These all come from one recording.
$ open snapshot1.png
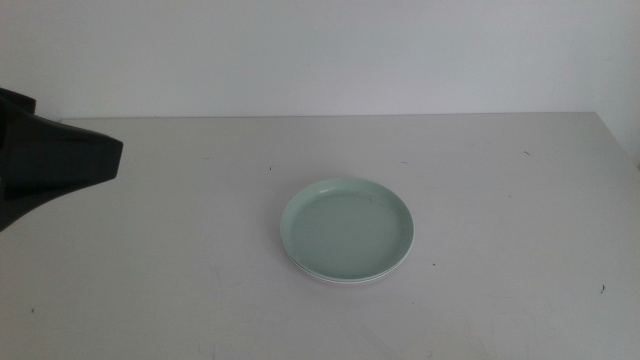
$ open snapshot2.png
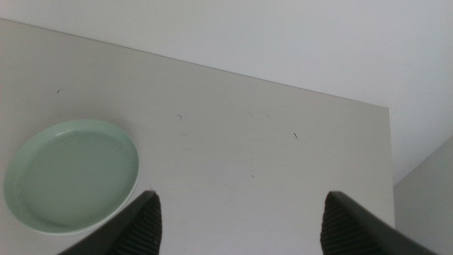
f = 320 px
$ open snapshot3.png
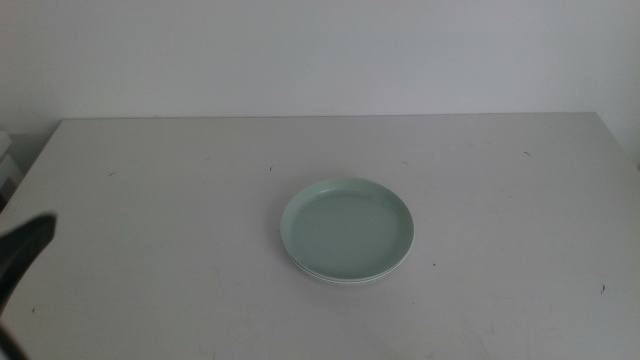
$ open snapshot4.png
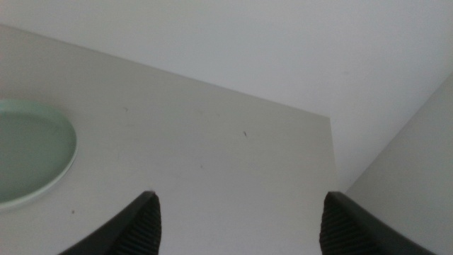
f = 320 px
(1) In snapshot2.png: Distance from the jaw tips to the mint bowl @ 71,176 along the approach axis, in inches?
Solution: 13.1
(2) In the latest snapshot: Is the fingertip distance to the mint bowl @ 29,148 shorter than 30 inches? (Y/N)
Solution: Y
